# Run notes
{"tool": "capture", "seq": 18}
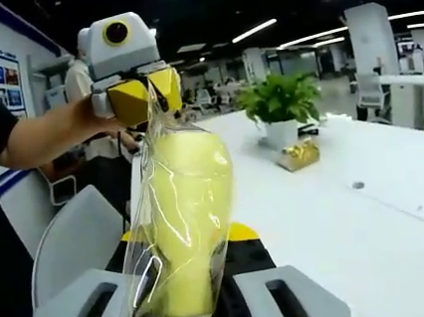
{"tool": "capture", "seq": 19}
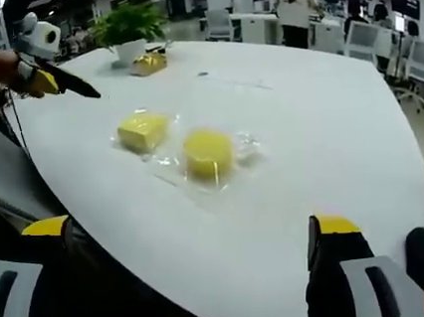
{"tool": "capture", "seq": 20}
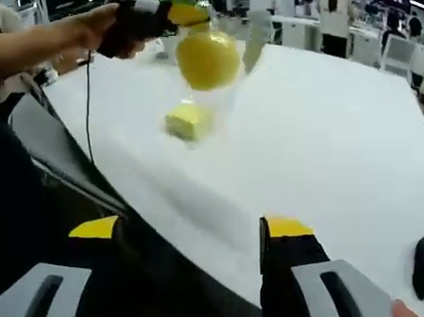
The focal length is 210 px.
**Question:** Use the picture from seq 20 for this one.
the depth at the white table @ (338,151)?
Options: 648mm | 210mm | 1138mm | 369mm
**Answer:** 369mm

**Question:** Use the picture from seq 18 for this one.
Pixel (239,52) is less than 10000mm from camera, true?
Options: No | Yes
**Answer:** Yes

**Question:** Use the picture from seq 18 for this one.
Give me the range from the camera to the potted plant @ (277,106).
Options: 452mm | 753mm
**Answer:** 753mm

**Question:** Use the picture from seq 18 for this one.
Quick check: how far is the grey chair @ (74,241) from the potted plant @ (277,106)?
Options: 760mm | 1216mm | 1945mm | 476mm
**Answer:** 760mm

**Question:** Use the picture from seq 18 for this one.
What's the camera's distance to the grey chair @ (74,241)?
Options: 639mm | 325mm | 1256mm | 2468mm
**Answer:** 325mm

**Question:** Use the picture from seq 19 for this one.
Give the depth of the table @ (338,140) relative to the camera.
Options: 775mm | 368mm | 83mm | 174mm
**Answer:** 368mm

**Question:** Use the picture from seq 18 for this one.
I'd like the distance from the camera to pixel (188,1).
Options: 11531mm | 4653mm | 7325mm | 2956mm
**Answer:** 2956mm

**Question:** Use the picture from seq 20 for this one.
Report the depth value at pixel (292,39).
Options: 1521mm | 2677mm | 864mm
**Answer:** 2677mm

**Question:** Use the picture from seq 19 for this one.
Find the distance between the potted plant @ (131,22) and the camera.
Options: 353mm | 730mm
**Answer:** 730mm

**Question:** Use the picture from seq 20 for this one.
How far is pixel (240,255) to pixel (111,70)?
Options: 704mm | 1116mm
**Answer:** 1116mm

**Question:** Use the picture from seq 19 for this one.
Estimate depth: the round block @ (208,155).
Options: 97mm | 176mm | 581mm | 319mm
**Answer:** 319mm

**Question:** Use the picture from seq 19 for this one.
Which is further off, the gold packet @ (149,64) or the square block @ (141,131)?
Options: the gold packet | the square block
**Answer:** the gold packet

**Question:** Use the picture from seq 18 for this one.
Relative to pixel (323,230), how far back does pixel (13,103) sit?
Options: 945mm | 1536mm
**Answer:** 945mm

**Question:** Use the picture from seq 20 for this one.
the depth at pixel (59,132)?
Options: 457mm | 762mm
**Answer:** 457mm

